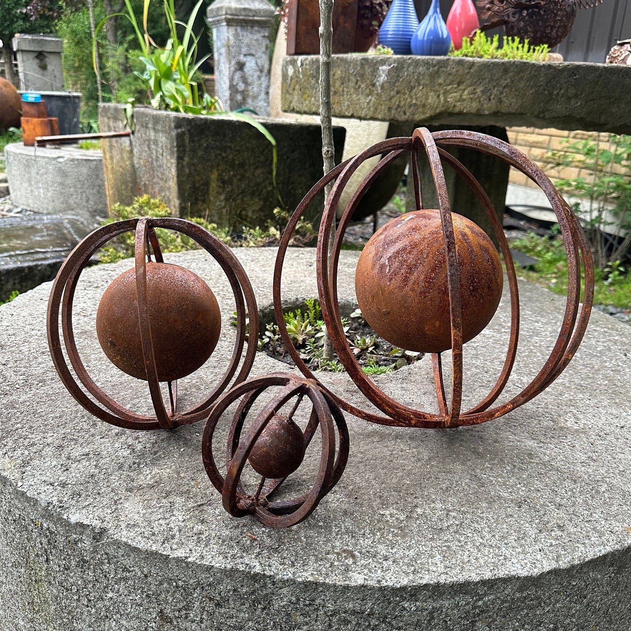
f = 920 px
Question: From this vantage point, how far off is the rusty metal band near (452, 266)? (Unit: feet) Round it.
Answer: 4 feet

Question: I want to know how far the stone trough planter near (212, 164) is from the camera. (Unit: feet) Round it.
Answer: 8 feet

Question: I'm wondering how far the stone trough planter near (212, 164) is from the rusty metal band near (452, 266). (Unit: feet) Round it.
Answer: 5 feet

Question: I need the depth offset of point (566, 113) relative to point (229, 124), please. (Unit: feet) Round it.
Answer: -2 feet

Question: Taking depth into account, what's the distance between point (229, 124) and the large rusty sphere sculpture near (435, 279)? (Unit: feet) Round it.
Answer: 5 feet

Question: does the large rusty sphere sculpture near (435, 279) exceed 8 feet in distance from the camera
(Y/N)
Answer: N

